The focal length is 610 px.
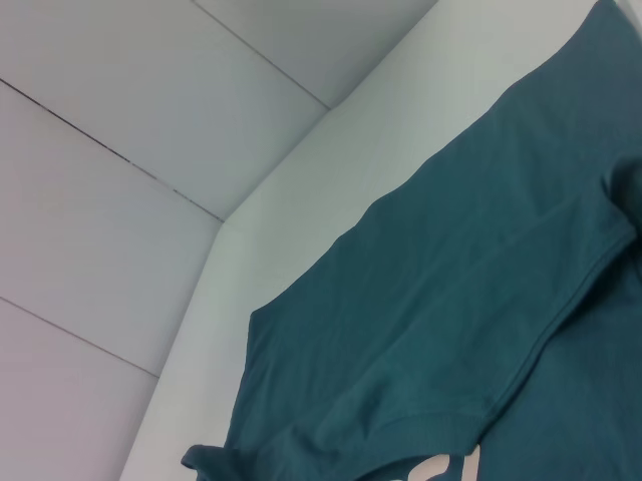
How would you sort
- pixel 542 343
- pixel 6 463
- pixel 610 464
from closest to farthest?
pixel 610 464 < pixel 542 343 < pixel 6 463

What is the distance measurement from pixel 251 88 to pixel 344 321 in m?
0.605

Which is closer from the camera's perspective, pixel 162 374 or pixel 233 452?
pixel 233 452

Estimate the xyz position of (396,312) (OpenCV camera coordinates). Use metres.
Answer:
(0.059, 0.059, 0.515)

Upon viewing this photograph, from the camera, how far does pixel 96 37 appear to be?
1018 millimetres

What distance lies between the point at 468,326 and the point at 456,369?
0.099 feet

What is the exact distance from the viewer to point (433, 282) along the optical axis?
1.621 feet

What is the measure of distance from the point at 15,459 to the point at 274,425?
49.8 cm

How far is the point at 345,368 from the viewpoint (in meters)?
0.535

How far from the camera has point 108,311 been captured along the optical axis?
3.476 ft

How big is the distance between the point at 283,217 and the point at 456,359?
598 mm

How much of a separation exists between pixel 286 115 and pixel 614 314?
856mm

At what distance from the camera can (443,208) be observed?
21.51 inches

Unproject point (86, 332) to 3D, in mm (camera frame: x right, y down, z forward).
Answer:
(-400, 149, 1019)

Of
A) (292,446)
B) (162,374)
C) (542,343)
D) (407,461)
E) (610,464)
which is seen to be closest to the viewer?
(610,464)

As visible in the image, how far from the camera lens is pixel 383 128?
31.47 inches

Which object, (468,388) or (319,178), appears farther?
(319,178)

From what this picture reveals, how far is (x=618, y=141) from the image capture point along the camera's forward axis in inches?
15.89

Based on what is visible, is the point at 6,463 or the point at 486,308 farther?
the point at 6,463

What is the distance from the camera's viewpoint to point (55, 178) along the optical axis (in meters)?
1.098

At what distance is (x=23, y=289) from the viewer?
3.240 ft

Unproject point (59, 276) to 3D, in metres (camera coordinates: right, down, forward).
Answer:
(-0.450, 0.056, 1.034)

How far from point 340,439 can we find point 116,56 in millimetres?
819
